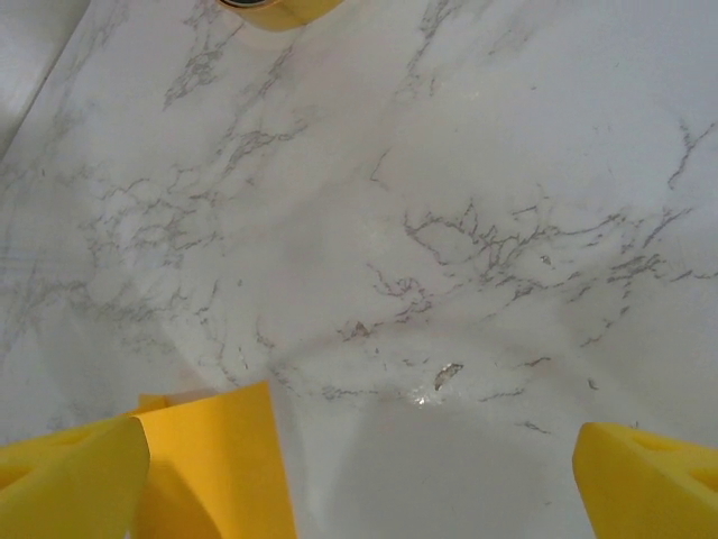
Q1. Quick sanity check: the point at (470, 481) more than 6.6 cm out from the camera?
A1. yep

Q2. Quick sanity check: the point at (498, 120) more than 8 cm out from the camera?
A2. yep

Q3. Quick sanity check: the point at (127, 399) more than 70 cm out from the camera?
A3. nope

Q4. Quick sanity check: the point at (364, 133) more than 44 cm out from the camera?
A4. nope

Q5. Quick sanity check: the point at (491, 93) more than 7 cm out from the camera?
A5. yep

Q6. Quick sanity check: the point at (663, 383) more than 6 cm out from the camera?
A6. yep

